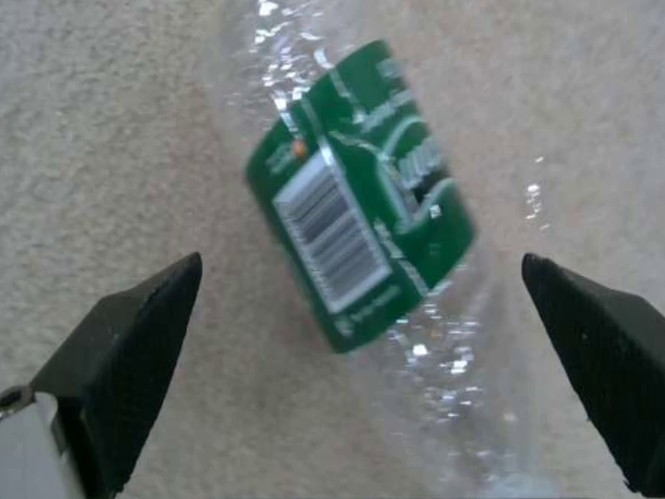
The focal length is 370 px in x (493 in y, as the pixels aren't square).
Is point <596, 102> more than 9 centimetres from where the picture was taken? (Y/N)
Y

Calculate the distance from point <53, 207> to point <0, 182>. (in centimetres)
Just about 1.7 centimetres.

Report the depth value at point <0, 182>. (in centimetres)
12.8 centimetres.

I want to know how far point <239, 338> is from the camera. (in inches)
That's 5.7 inches.

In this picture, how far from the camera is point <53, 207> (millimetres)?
Roughly 131 millimetres from the viewpoint.

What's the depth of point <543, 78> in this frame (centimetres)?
Looks like 19.7 centimetres.

